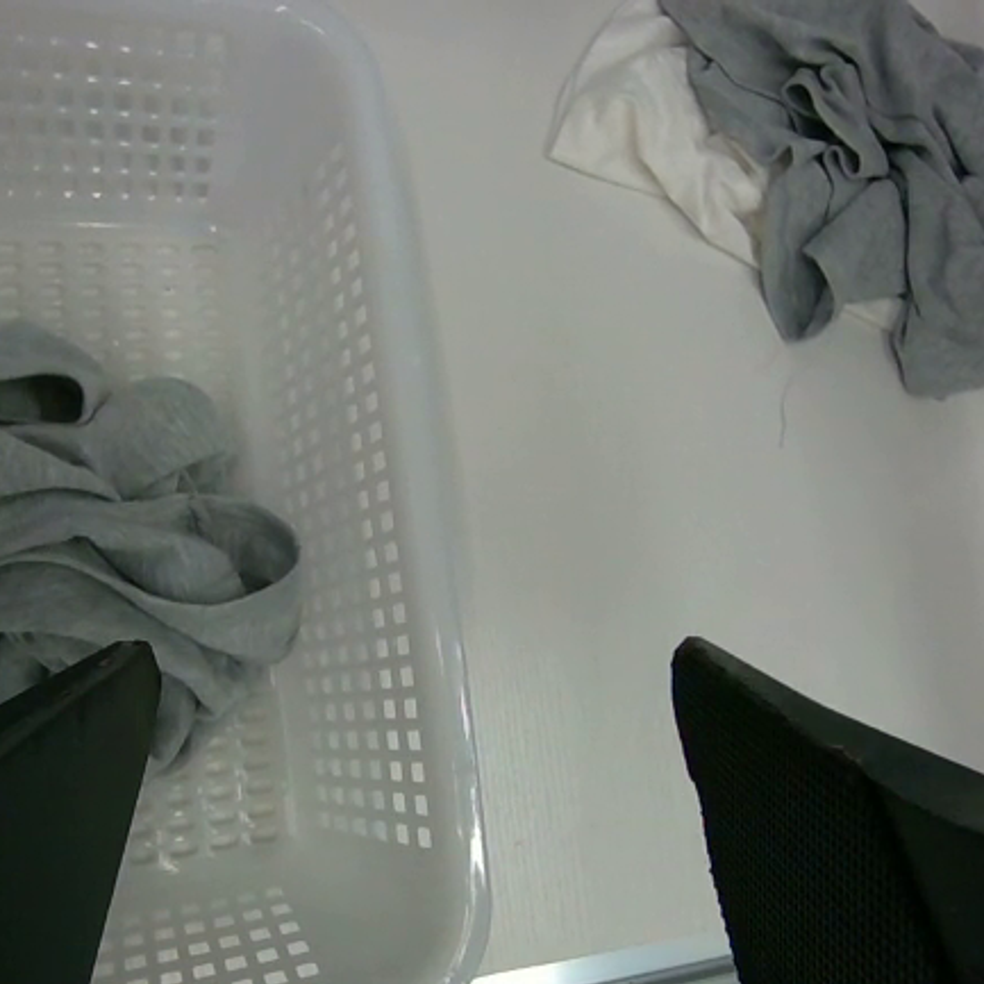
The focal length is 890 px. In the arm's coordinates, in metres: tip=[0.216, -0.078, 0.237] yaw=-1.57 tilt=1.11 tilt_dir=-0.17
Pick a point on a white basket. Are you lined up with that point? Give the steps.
White basket: at (157, 180)
Spot straight below the gripper: (239, 702)
Gap right in the image ~ -0.045 m
Gap up in the image ~ 0.207 m
Image right, in the arm's axes = (cos(yaw), sin(yaw)) = (cos(-1.57), sin(-1.57)) = (0.001, -1.000)
Image up, in the arm's axes = (-sin(yaw), cos(yaw)) = (1.000, 0.001)
Move = gap right * image right + gap up * image up = -0.045 * (0.001, -1.000) + 0.207 * (1.000, 0.001) = (0.207, 0.045) m
New position = tip + move = (0.216, -0.078) + (0.207, 0.045) = (0.423, -0.033) m
Length of the move = sqrt(0.207**2 + 0.045**2) = 0.212 m
Lined up (within 0.02 m)? 0.212 >= 0.02, so no
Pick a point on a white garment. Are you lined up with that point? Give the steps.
White garment: at (628, 126)
Spot straight below the gripper: (239, 702)
Gap right in the image ~ 0.183 m
Gap up in the image ~ 0.290 m
Image right, in the arm's axes = (cos(yaw), sin(yaw)) = (cos(-1.57), sin(-1.57)) = (0.001, -1.000)
Image up, in the arm's axes = (-sin(yaw), cos(yaw)) = (1.000, 0.001)
Move = gap right * image right + gap up * image up = 0.183 * (0.001, -1.000) + 0.290 * (1.000, 0.001) = (0.290, -0.183) m
New position = tip + move = (0.216, -0.078) + (0.290, -0.183) = (0.506, -0.261) m
Length of the move = sqrt(0.290**2 + (-0.183)**2) = 0.343 m
Lined up (within 0.02 m)? 0.343 >= 0.02, so no
